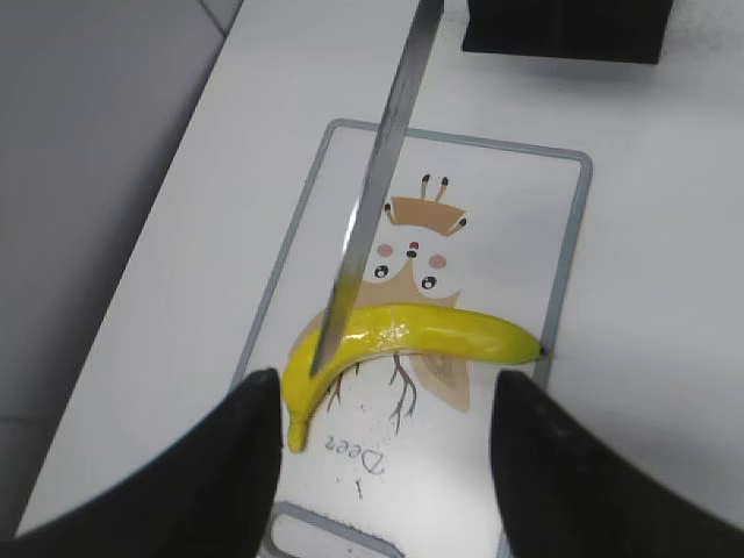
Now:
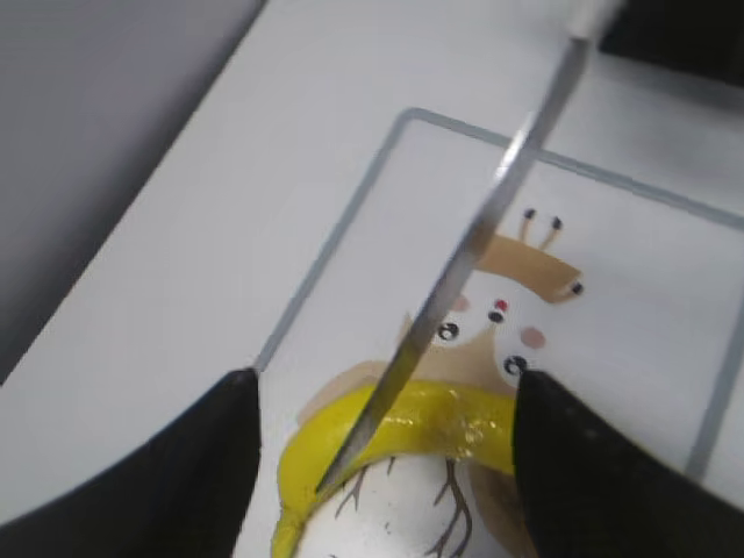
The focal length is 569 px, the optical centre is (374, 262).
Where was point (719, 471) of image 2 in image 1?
[570, 322]
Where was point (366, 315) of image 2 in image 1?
[325, 272]
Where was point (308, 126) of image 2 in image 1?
[260, 146]
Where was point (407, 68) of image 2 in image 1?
[324, 89]
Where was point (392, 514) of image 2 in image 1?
[363, 398]
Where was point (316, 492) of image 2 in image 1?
[308, 390]
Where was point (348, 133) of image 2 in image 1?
[289, 145]
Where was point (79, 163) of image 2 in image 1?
[98, 207]
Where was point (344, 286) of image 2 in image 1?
[306, 256]
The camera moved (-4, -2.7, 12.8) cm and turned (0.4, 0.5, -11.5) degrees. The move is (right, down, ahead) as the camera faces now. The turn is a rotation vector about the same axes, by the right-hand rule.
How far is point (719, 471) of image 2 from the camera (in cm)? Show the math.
Match in image 1: (570, 322)
Lens distortion: small
Without the rotation = (570, 322) rotated by (-0.4, -0.5, 11.5) degrees = (548, 363)
Shift in x = 548 - 719 = -171 px
Pixels from centre = 548 - 374 = 174 px
Depth = (focal length * move right - pixels from centre * move ahead) / shift = (569 * (-4) - 174 * 12.8) / (-171) = (-2276 - 2227.2) / (-171) = -4503.2 / (-171) = 26.3 cm
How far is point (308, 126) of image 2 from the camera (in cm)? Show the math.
Match in image 1: (260, 146)
Lens distortion: small
Without the rotation = (260, 146) rotated by (-0.4, -0.5, 11.5) degrees = (280, 129)
Shift in x = 280 - 308 = -28 px
Pixels from centre = 280 - 374 = -94 px
Depth = (focal length * move right - pixels from centre * move ahead) / shift = (569 * (-4) - (-94) * 12.8) / (-28) = (-2276 - (-1203.2)) / (-28) = -1072.8 / (-28) = 38.3 cm
